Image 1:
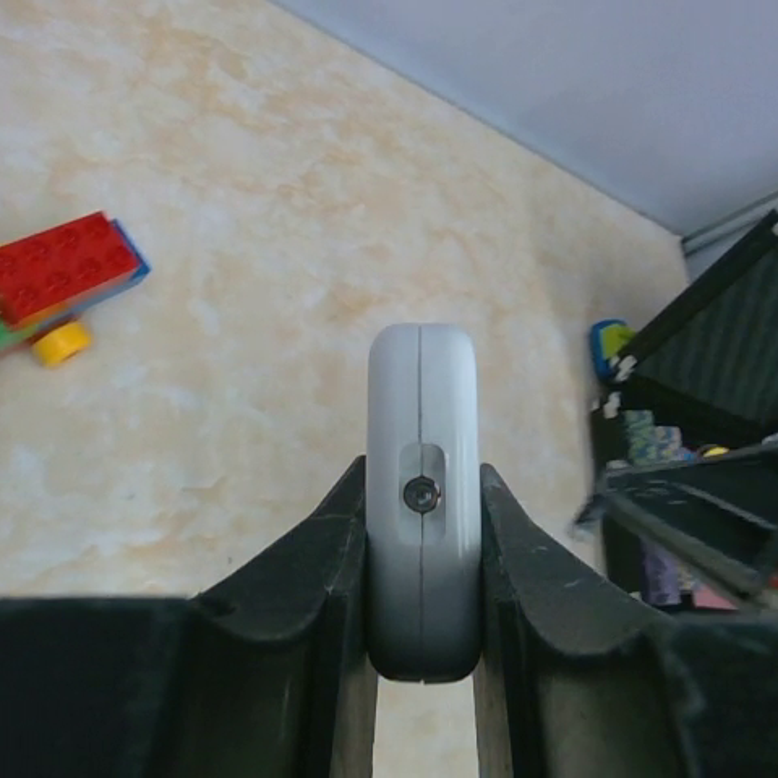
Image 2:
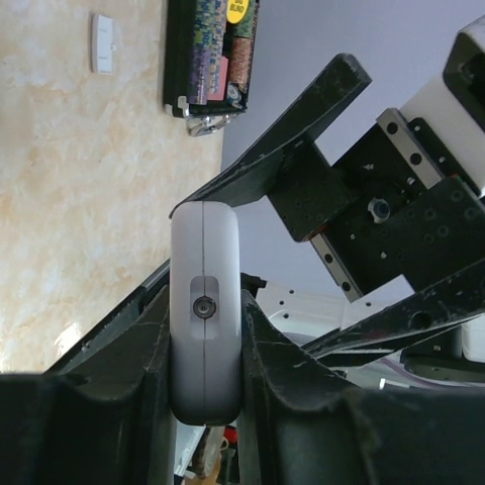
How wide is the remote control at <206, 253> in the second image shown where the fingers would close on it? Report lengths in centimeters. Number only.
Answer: 1.6
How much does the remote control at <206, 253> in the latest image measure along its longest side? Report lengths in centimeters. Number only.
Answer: 5.1
